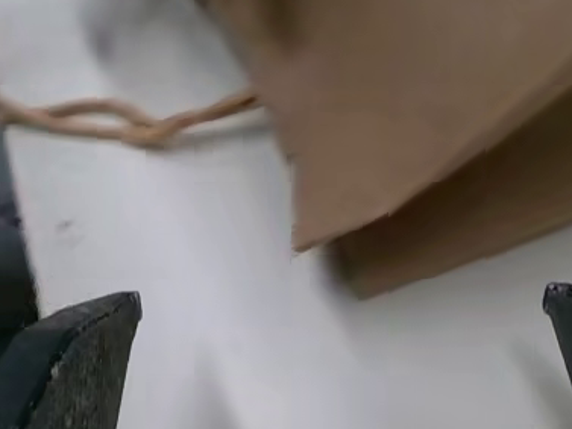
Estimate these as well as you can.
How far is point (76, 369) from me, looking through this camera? Approx. 7.4 centimetres
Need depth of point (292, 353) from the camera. Approx. 14.0 centimetres
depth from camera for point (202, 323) Approx. 14.7 centimetres
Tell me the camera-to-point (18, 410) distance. Approx. 6.2 centimetres
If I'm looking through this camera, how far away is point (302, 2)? Approx. 17.6 centimetres
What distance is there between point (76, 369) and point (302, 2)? Approx. 13.3 centimetres
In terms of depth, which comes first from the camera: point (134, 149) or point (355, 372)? Point (355, 372)
